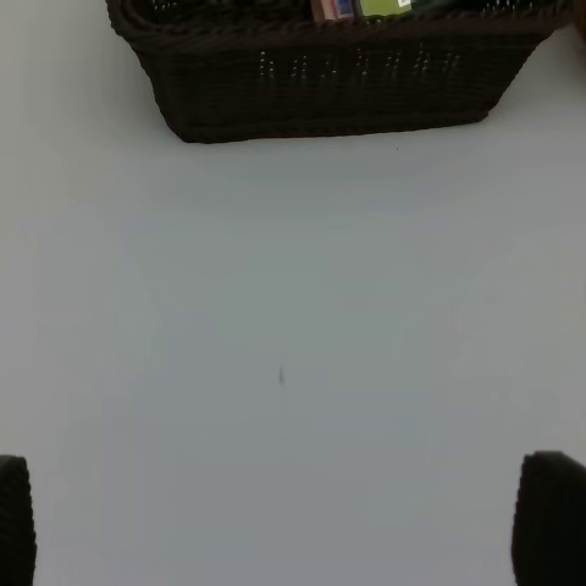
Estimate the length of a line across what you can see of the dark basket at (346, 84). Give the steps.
True size ≈ 24.3 cm
Edges: (144, 72), (518, 72)
Size in the image = 518 − 144 = 374 px
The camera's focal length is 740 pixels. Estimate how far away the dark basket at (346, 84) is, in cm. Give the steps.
Distance = focal length × true size / size in the image = 740 × 24.3 / 374 = 48.1 cm
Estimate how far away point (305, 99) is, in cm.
49.3
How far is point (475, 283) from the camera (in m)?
0.450
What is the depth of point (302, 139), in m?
0.525
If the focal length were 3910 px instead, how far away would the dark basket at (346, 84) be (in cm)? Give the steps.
Distance = focal length × true size / size in the image = 3910 × 24.3 / 374 = 254.0 cm
